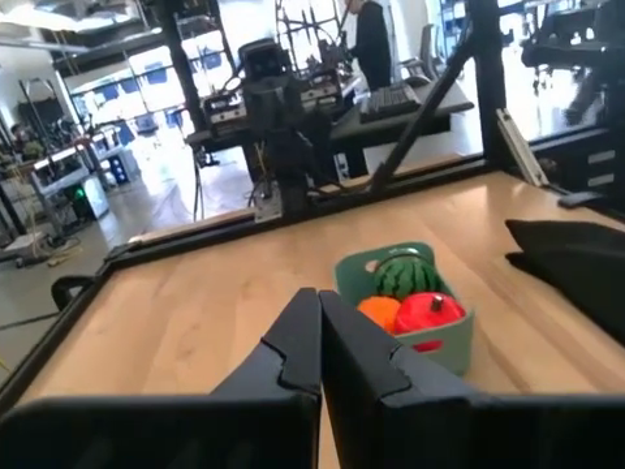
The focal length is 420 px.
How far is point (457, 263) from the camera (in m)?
0.48
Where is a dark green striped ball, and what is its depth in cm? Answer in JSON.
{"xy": [405, 275], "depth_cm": 39.9}
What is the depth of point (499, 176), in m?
0.69
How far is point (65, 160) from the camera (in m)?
4.20
